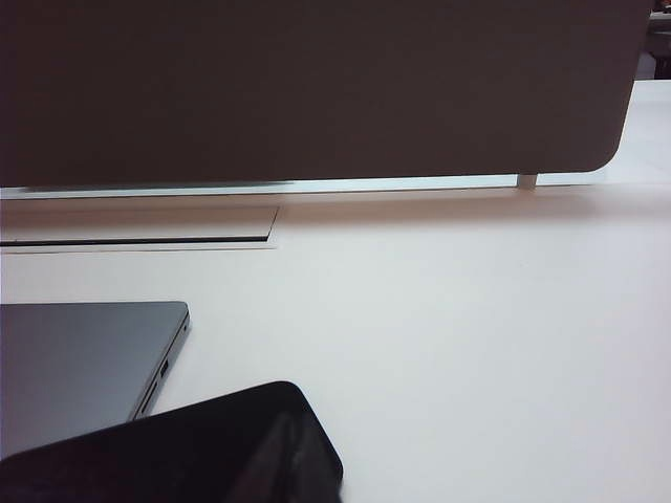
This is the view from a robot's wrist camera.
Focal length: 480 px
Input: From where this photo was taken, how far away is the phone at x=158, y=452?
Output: 25.5 cm
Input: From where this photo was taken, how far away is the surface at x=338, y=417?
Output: 29.6 cm
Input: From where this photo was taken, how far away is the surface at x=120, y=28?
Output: 52.3 cm
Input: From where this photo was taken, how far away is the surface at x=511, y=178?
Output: 65.1 cm
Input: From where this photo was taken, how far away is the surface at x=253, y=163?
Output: 60.7 cm
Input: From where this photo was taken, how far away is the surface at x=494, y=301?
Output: 40.0 cm
